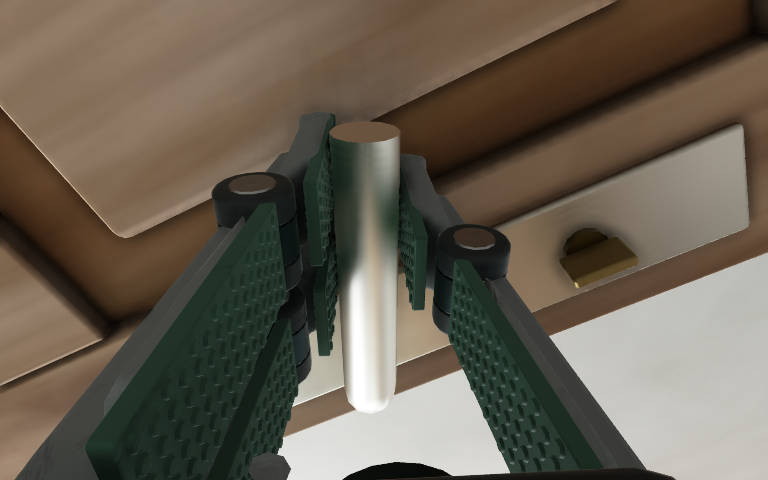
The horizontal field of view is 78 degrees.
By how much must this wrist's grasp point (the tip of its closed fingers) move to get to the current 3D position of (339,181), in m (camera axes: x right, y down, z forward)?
(-0.008, -0.008, -0.023)

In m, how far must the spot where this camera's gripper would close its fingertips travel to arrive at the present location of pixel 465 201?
0.065

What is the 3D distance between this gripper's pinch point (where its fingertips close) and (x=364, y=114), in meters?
0.051

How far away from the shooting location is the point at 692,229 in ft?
0.767

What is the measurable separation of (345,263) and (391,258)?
1.6 centimetres

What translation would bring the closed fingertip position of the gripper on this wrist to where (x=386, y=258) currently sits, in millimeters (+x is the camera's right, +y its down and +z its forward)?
(7, 18, -9)

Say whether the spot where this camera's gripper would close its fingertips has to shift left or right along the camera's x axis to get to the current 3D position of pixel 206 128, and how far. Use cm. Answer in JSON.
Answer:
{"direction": "left", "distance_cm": 6.9}

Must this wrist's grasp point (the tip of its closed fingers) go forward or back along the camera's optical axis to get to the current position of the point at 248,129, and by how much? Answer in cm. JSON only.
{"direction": "forward", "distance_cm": 2.7}

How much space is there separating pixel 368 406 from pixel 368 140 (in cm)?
11.6

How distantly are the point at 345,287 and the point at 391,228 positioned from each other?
29mm

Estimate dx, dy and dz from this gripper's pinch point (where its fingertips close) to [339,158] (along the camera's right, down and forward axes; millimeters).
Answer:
(-7, -14, -27)

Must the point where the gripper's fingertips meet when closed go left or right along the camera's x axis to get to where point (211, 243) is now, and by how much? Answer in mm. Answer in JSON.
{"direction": "left", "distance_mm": 32}

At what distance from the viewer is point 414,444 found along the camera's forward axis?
0.686 m

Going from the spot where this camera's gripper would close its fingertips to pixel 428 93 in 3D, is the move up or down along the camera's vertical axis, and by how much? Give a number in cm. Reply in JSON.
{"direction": "up", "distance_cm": 5.3}

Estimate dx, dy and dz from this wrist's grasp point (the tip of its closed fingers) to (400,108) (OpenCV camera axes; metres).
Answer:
(0.014, -0.047, 0.035)

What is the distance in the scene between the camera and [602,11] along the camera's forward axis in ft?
0.644

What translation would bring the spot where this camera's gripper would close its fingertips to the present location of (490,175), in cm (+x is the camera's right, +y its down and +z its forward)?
(5.5, -1.8, 4.0)

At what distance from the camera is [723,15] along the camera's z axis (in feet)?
0.658

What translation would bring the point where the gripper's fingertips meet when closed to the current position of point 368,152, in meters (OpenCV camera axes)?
(0.002, -0.015, -0.031)

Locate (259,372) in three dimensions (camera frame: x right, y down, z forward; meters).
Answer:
(-0.029, 0.031, 0.109)
